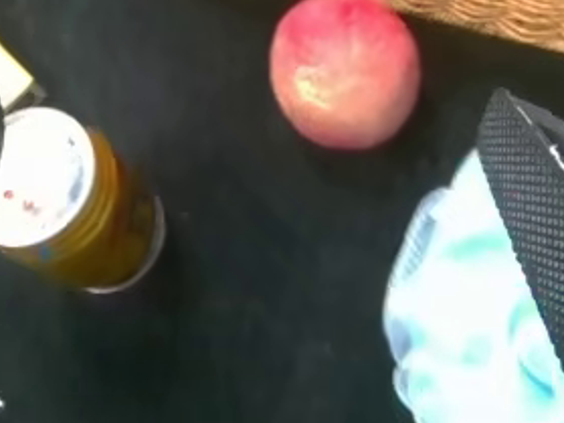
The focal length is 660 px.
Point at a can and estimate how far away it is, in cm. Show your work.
Location: (71, 215)
Edges: (40, 271), (105, 141)
Size in the image = sqrt((105 - 40)^2 + (271 - 141)^2) = 145 px
True size ≈ 6.0 cm
Distance from the camera = focal length * true size / size in the image = 660 * 6.0 / 145 = 27.3 cm
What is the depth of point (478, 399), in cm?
20.7
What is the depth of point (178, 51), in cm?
37.7
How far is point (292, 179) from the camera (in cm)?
33.1
